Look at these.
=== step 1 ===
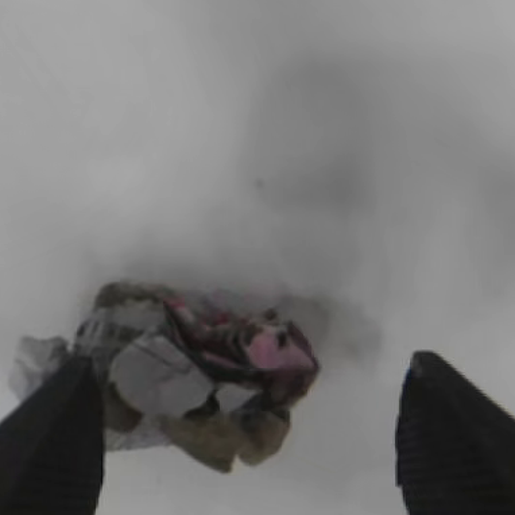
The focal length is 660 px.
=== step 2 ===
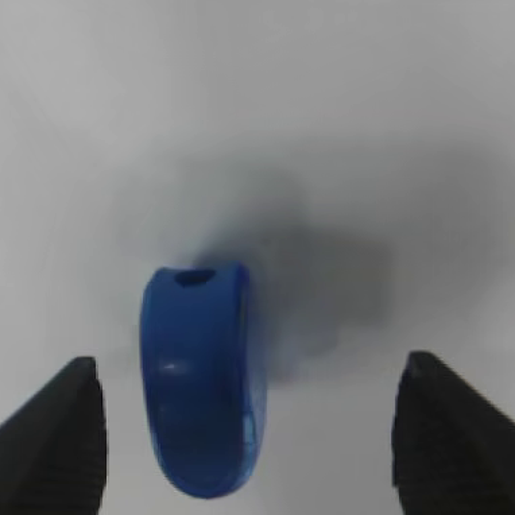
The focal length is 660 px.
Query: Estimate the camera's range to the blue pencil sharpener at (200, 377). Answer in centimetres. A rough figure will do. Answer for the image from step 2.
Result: The camera depth at the blue pencil sharpener at (200, 377) is 12 centimeters.
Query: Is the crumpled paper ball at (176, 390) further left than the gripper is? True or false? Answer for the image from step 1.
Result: True.
